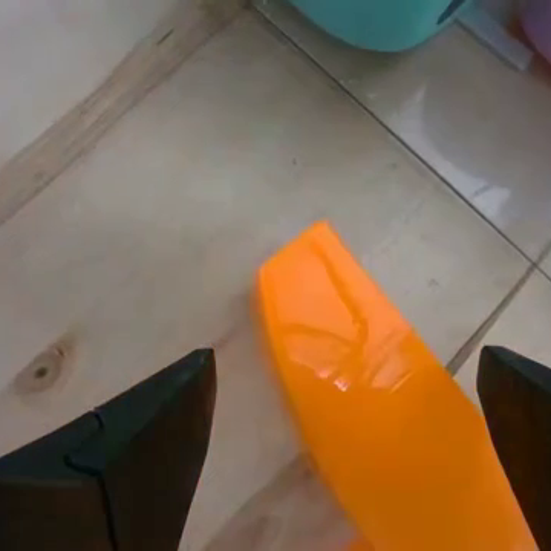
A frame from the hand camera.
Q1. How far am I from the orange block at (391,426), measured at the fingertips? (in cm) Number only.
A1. 1.5

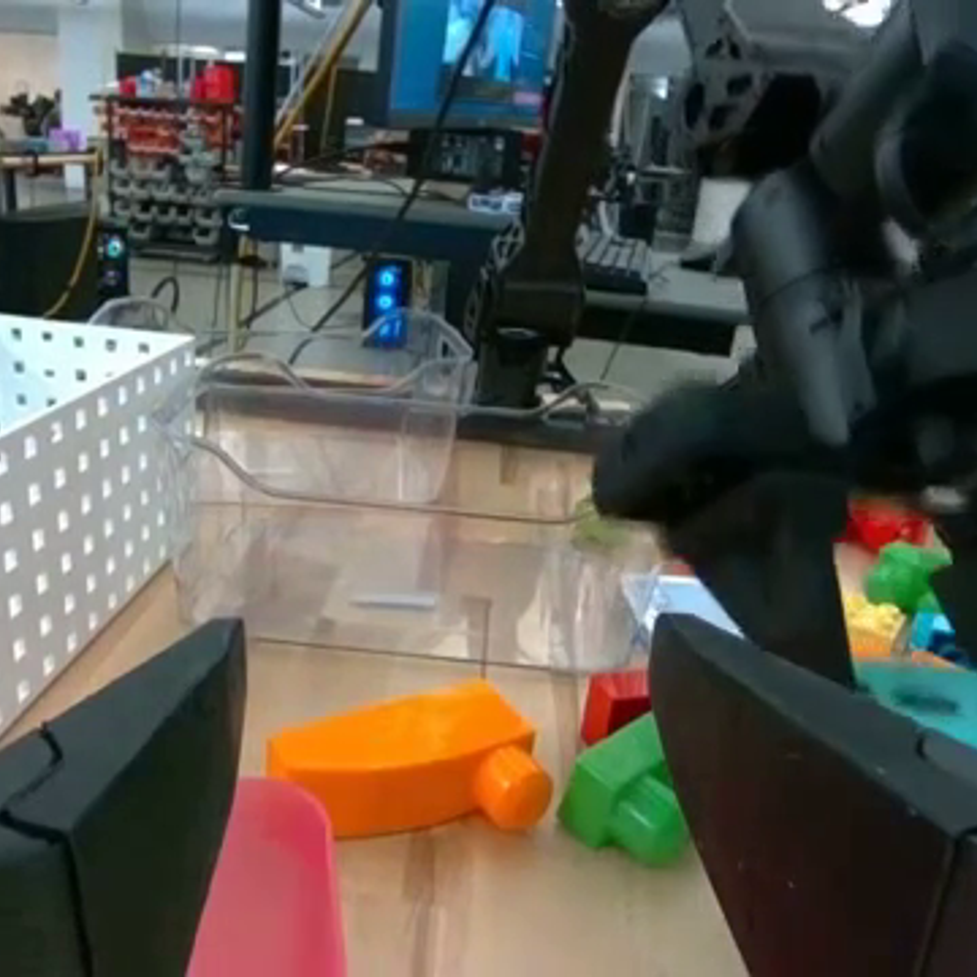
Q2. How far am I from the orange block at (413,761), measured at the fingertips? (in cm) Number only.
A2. 21.8

